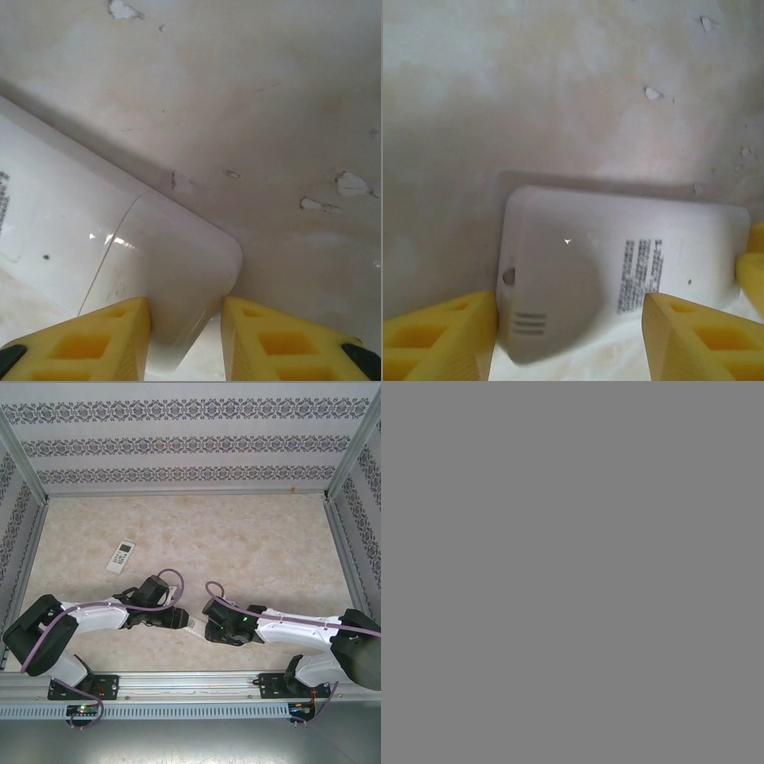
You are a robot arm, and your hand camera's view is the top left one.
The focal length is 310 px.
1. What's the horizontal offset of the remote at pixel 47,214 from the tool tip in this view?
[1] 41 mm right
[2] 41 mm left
2
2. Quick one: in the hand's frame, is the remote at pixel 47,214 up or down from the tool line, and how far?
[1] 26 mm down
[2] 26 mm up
2
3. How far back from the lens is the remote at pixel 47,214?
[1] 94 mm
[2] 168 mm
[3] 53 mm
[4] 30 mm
1
